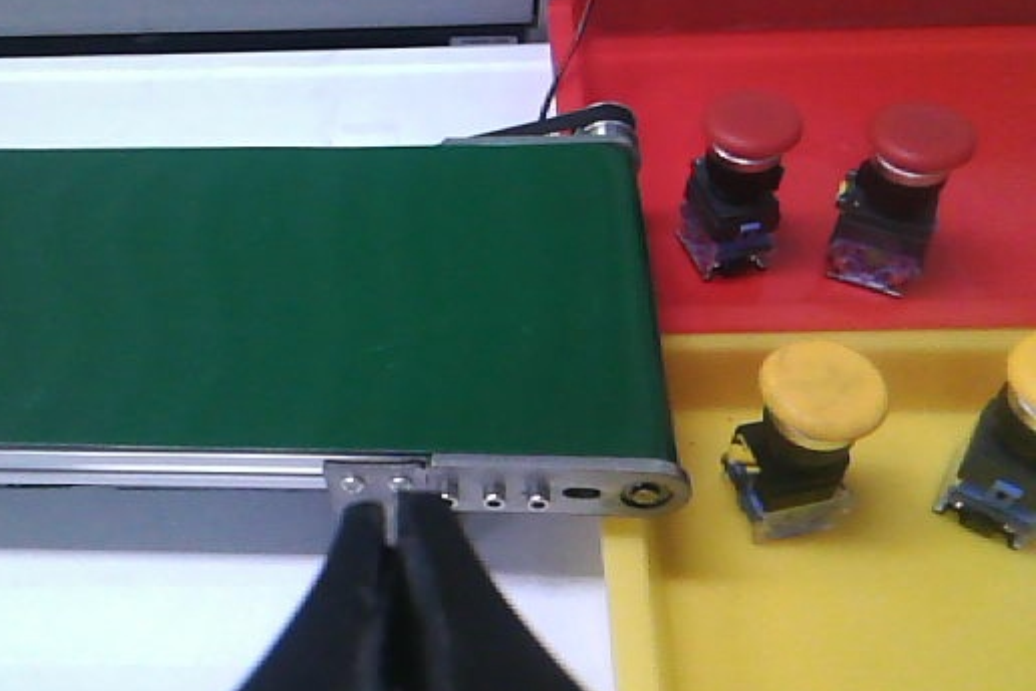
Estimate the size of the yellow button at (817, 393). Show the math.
Actual size ≈ 3.7 cm
Edges: (771, 417), (873, 366)
Apparent size = √((873 − 771)² + (417 − 366)²) = 114 px
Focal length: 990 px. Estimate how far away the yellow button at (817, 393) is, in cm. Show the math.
Distance = focal length × actual size / apparent size = 990 × 3.7 / 114 = 32.1 cm
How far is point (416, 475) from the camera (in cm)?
31.4
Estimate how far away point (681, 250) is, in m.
0.449
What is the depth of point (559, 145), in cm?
40.0
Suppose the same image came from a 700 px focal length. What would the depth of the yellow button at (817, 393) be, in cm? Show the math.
Distance = focal length × actual size / apparent size = 700 × 3.7 / 114 = 22.7 cm
